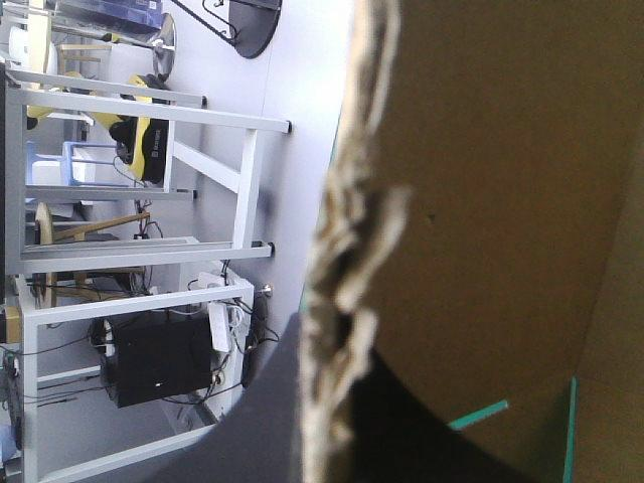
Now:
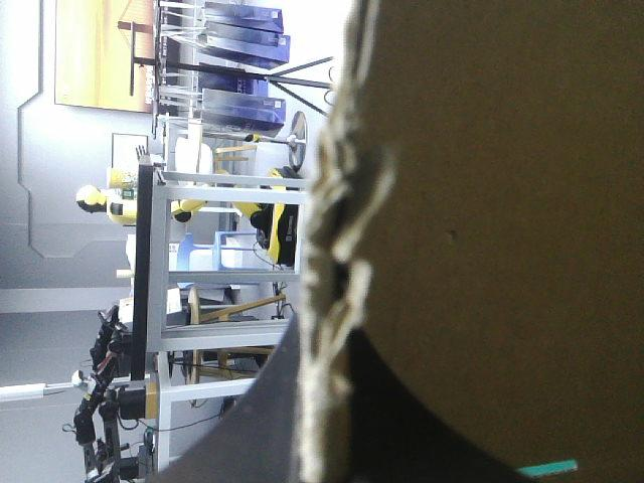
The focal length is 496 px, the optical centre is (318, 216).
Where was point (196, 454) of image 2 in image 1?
on the gripper
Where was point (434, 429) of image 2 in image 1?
on the gripper
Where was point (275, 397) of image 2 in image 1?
on the gripper
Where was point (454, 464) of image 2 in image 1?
on the gripper
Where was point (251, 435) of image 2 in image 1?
on the gripper
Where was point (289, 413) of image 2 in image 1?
on the gripper
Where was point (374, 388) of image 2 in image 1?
on the gripper
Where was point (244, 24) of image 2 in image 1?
out of view
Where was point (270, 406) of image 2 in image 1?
on the gripper
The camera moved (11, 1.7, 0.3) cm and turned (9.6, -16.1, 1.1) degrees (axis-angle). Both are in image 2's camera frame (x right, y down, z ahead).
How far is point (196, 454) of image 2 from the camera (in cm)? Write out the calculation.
Same point in image 1: it moves with the camera, so can't triangulate
Depth ≈ 6.5 cm
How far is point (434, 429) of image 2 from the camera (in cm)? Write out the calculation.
Same point in image 1: it moves with the camera, so can't triangulate
Depth ≈ 7.0 cm
